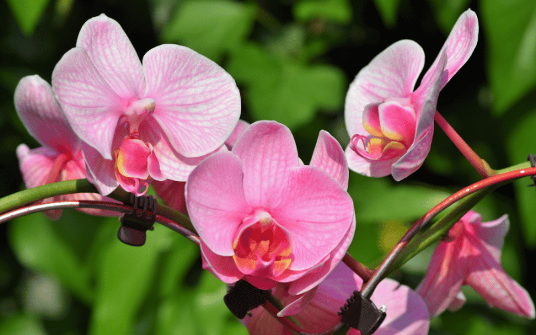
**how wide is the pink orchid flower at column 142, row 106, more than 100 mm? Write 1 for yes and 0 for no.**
0

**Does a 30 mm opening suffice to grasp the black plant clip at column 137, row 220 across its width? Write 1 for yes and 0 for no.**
1

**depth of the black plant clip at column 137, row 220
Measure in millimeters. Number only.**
284

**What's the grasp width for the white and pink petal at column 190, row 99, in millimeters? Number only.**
39

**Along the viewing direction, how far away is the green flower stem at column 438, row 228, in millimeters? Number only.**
300

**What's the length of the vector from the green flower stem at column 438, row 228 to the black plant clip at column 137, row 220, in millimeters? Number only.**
135

